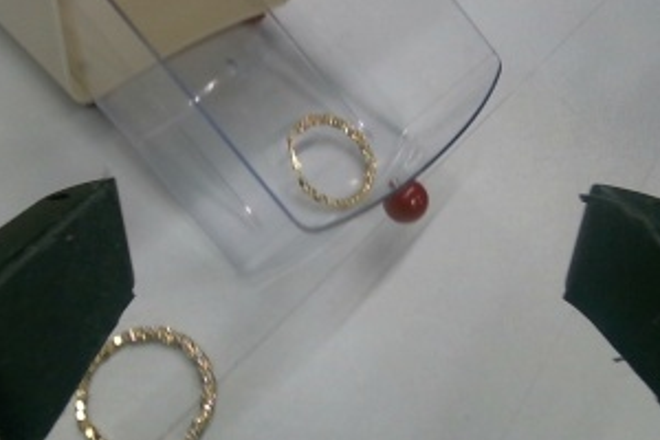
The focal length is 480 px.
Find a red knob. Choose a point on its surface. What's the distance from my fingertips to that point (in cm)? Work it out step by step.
Where the fingertips would meet: at (338, 225), depth: about 10.8 cm
Red knob: at (405, 199), depth: about 17.9 cm
Forward = object depth - fingertip depth = 17.9 - 10.8 = 7.1 cm
Right of the fingertips: about 2.9 cm
Down from the fingertips: about -1.3 cm
Distance = sqrt(forward^2 + right^2 + down^2) = sqrt(7.1^2 + 2.9^2 + (-1.3)^2) = 7.8 cm
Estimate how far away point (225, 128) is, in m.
0.213
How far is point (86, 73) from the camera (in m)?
0.168
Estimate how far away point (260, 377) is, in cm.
16.8
